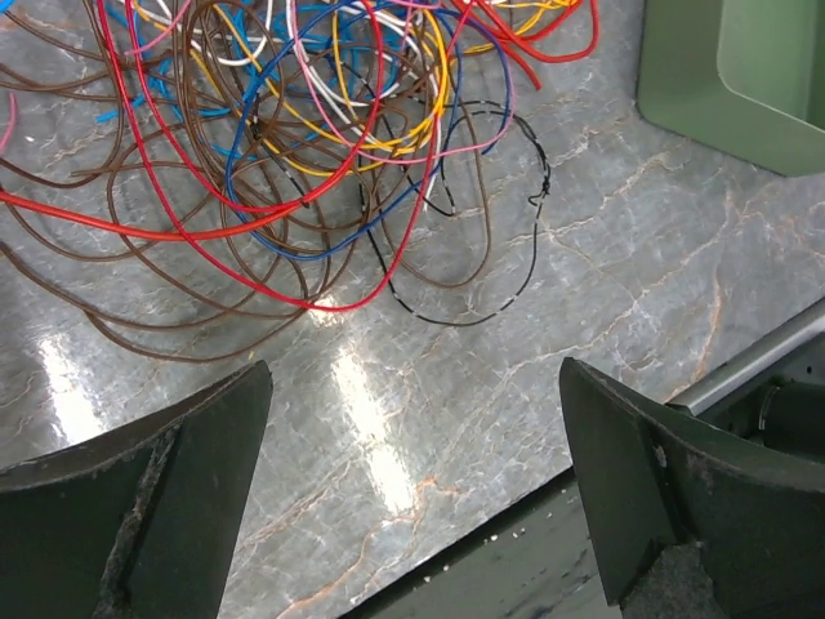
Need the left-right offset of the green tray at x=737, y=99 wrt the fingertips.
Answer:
18.2 centimeters right
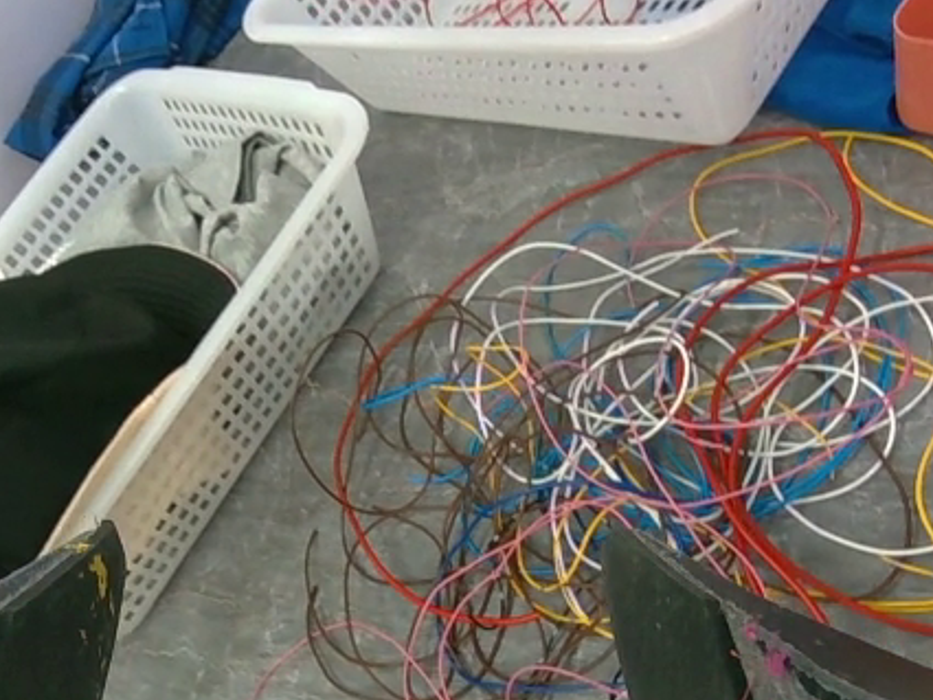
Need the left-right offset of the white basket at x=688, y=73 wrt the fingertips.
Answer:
13.9 centimeters right
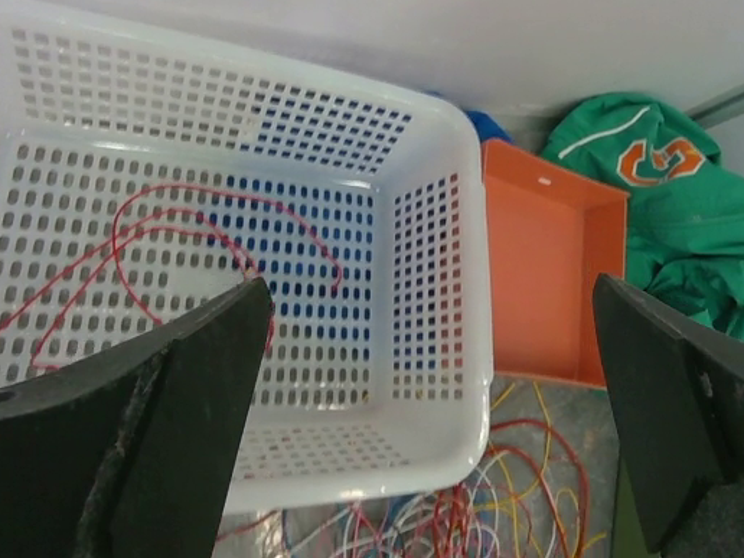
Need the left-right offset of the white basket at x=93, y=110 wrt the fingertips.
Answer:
22.7 centimeters left
